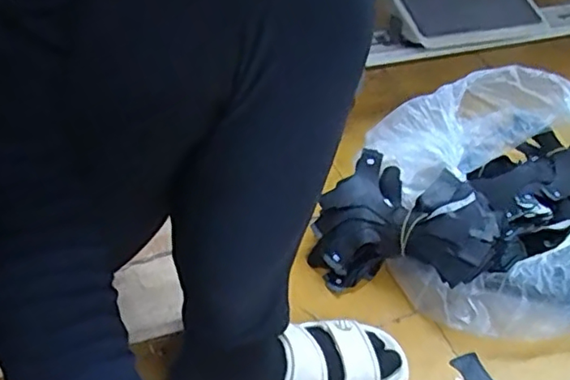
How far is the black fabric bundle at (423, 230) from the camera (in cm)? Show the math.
Edges: (314, 222), (501, 223)
Actual span: about 23.5 cm
Span in pixels = sqrt((501 - 314)^2 + (223 - 222)^2) = 187 px
Focal length: about 600 px
Distance = focal length * actual span / span in pixels = 600 * 23.5 / 187 = 75.4 cm
